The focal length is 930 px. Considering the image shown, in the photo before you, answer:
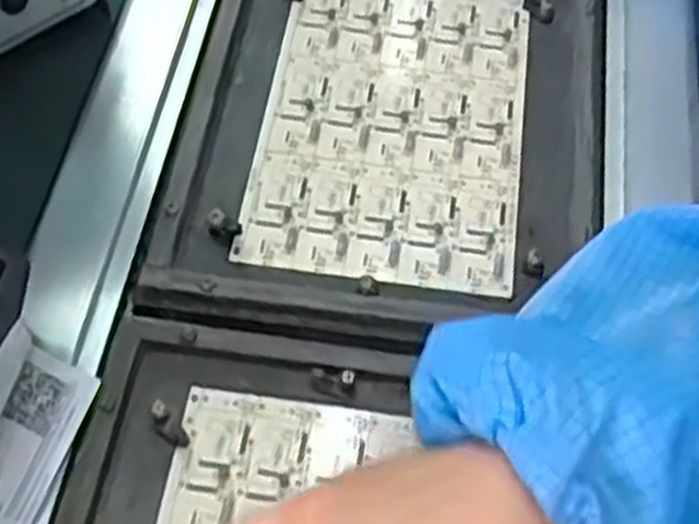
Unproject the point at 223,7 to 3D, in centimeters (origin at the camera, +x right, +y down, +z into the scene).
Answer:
(-6.9, -13.9, 50.8)

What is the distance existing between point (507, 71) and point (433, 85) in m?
0.040

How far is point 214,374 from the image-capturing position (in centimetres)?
39.6

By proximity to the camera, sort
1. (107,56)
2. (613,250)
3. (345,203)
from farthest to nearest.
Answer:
(107,56)
(345,203)
(613,250)

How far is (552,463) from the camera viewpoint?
265 millimetres

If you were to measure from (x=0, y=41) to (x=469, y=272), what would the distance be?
9.89 inches

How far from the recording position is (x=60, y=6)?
465 millimetres

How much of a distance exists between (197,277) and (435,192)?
4.75 inches

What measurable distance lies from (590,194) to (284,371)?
16.5 centimetres

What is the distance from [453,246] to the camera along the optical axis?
0.428m

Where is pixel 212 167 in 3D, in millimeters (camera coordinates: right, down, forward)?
(-66, -46, 450)

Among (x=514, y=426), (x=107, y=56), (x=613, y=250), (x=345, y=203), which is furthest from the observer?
(x=107, y=56)

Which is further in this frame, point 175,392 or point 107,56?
point 107,56

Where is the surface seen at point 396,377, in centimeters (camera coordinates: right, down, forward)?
(2.0, 4.9, 39.0)

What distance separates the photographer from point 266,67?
485 mm

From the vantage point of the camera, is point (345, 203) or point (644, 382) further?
point (345, 203)

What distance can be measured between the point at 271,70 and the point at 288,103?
0.025m

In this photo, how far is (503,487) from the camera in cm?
27.5

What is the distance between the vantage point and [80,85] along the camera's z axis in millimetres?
486

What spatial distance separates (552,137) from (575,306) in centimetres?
10.9

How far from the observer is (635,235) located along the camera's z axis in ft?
1.240

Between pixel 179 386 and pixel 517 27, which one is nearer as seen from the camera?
pixel 179 386

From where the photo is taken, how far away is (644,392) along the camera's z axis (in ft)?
0.915
